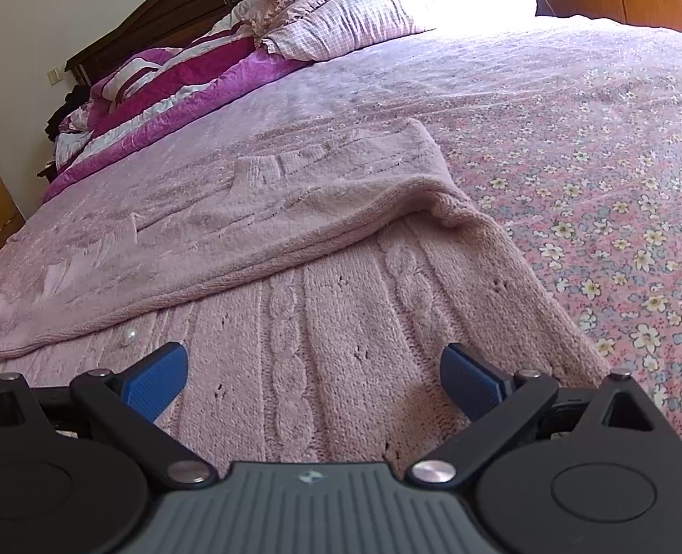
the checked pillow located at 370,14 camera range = 110 centimeters
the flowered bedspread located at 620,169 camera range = 22 centimeters
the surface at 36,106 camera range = 186 centimeters
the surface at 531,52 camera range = 54 centimeters
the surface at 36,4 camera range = 150 centimeters
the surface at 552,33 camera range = 65 centimeters
